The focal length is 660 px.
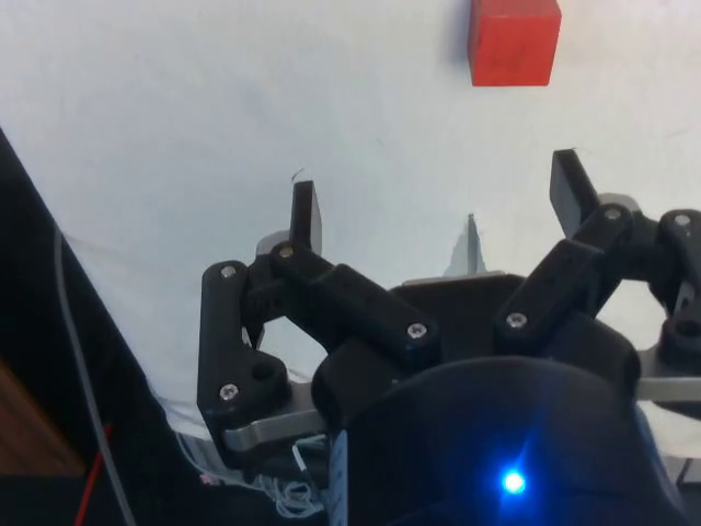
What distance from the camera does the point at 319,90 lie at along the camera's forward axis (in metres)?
0.503

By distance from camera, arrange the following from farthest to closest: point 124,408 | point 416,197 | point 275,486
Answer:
point 124,408 → point 275,486 → point 416,197

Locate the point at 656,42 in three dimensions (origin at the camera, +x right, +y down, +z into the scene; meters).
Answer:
(0.209, -0.160, 0.461)

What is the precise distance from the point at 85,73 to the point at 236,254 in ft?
0.676

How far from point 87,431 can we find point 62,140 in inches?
26.22

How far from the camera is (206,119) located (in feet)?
1.735

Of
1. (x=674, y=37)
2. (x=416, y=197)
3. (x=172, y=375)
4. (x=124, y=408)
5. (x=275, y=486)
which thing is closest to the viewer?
(x=674, y=37)

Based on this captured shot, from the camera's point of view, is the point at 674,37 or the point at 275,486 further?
the point at 275,486

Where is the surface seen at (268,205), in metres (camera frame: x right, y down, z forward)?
(-0.074, -0.061, 0.589)

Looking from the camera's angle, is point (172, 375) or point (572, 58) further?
point (172, 375)

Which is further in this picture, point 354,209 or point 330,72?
point 354,209

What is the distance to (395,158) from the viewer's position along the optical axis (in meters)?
0.544

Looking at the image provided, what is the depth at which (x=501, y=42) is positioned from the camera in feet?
1.363

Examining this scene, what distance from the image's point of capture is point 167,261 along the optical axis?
64.9cm

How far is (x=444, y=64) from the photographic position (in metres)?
0.481

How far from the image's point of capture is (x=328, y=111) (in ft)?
1.691

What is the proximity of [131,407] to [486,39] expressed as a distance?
0.909m

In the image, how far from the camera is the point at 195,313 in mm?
707

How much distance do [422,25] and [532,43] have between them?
0.277ft

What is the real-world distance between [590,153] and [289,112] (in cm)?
23.9

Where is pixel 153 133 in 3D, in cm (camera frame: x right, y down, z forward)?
(-16.0, -11.4, 54.0)

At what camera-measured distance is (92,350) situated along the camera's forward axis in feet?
3.704

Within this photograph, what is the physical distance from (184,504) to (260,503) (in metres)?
0.116
